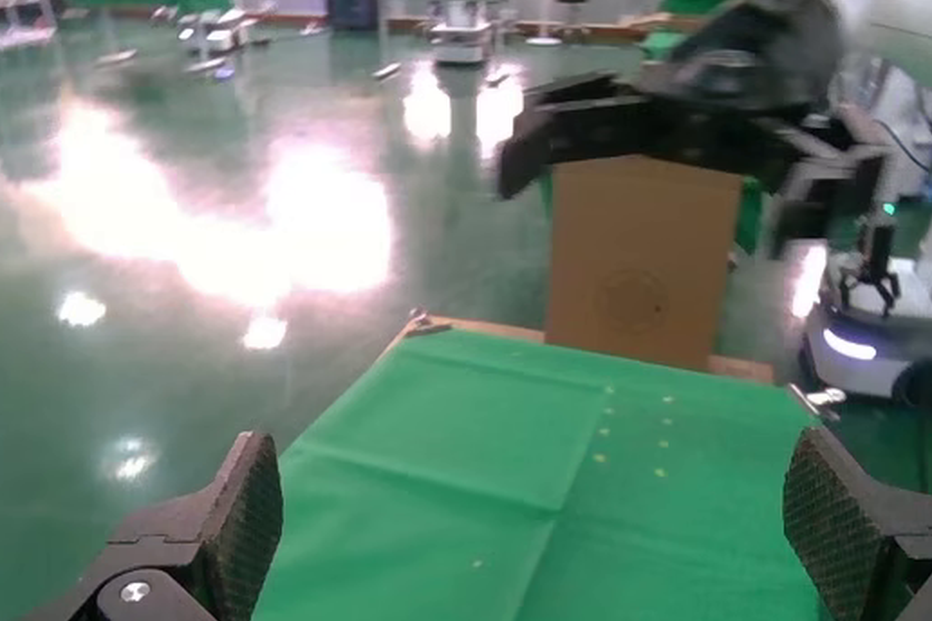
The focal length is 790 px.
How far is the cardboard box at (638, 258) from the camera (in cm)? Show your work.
Actual size ~ 41.5 cm
Endpoints: (549, 244), (726, 272)
Size in pixels = sqrt((726 - 549)**2 + (272 - 244)**2) = 179 px
Depth = focal length * actual size / size in pixels = 790 * 41.5 / 179 = 183.2 cm
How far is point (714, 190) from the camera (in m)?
1.701
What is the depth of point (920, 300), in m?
2.270
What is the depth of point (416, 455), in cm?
93.1
